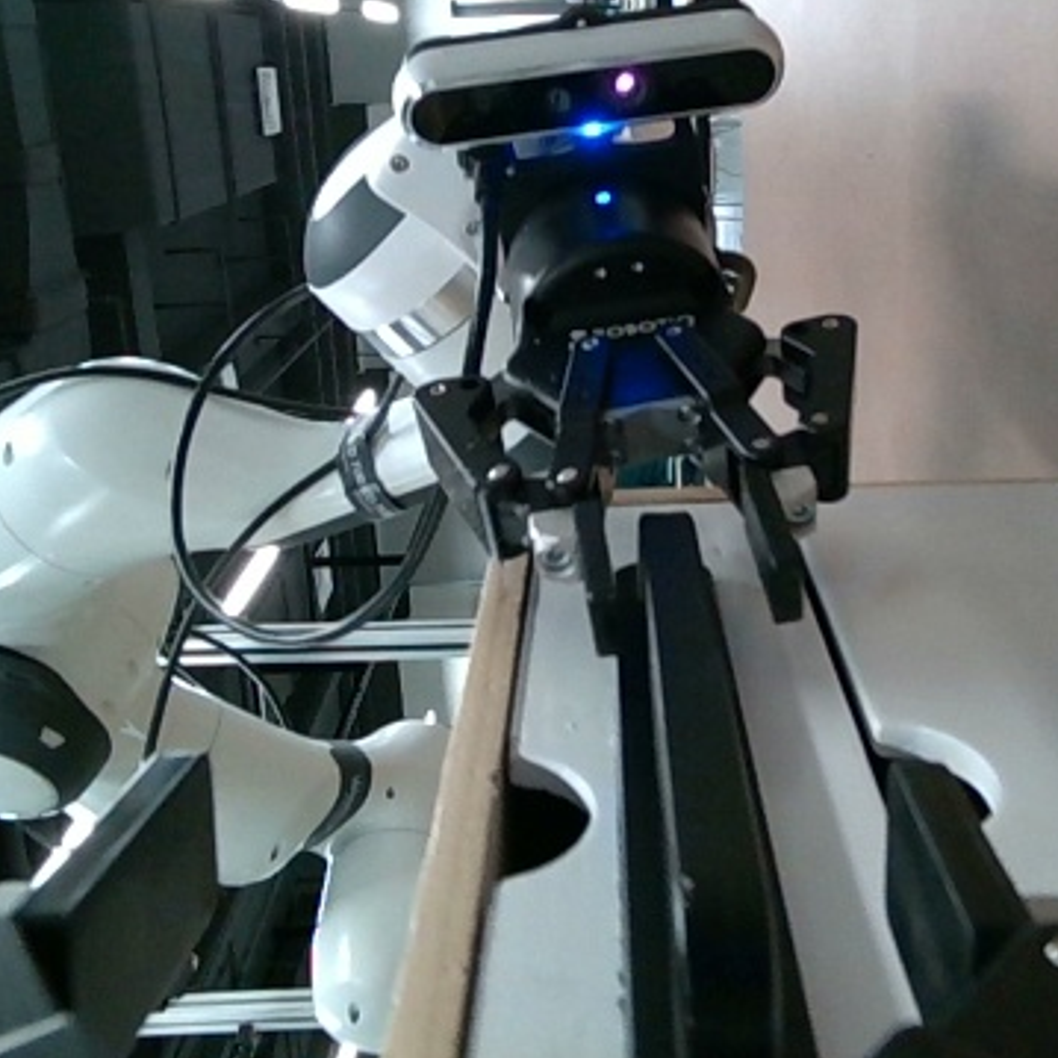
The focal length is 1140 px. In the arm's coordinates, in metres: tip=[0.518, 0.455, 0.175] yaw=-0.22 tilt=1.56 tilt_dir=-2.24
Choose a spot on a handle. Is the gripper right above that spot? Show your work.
Handle: pixel (691, 776)
Where the gripper would land: right of the image
Gap right in the image ≈ 0.000 m
Gap up in the image ≈ -0.012 m
Image right, in the arm's axes = (cos(yaw), sin(yaw)) = (cos(-0.22), sin(-0.22)) = (0.976, -0.218)
Image up, in the arm's axes = (-sin(yaw), cos(yaw)) = (0.218, 0.976)
Move = gap right × image right + gap up × image up = 0.000 × (0.976, -0.218) + (-0.012) × (0.218, 0.976) = (-0.003, -0.012) m
Target = tip + move = (0.518, 0.455) + (-0.003, -0.012) = (0.515, 0.443) m
Distance to move = √((-0.003)² + (-0.012)²) = 0.012 m
Lined up (within 0.02 m)? 0.012 < 0.02, so yes
